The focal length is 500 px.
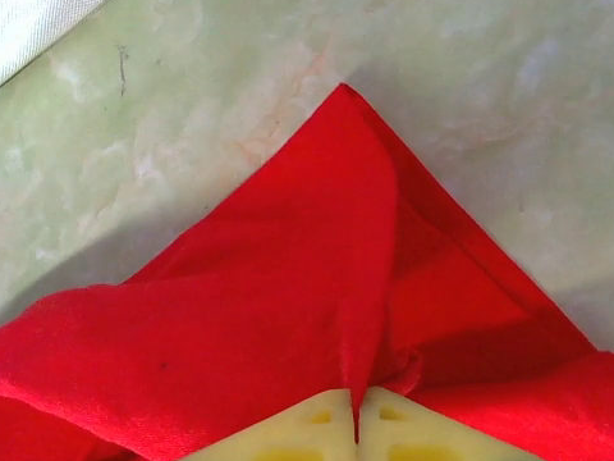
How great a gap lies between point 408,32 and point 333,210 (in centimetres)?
8.1

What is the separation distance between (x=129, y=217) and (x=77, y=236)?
3.6 cm

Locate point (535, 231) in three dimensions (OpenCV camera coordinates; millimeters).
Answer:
(84, 0, 177)

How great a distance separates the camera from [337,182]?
0.663 ft

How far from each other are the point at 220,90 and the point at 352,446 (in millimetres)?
201

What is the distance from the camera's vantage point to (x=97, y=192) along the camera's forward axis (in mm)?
266

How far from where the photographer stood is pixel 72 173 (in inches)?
10.83

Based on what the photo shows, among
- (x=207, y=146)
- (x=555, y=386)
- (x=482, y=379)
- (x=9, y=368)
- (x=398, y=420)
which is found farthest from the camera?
(x=207, y=146)

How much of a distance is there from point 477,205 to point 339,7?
10.7 cm

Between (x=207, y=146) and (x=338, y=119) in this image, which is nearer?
(x=338, y=119)

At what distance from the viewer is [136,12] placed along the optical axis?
26.5cm

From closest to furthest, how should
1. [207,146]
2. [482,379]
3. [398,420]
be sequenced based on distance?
1. [398,420]
2. [482,379]
3. [207,146]

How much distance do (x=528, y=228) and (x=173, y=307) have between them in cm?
13.8

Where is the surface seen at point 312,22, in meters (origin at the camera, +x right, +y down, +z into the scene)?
(0.003, -0.093, 0.221)

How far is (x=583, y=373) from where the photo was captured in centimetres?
14.4

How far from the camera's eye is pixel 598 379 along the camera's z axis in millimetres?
141

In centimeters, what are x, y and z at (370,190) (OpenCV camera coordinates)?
(2.5, -1.6, 19.2)

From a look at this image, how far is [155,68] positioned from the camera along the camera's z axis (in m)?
0.257

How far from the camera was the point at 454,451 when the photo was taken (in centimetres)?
6.9

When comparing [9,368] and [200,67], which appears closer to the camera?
[9,368]

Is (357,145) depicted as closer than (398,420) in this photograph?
No

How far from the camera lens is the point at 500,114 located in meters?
0.185

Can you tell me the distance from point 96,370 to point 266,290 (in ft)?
0.219
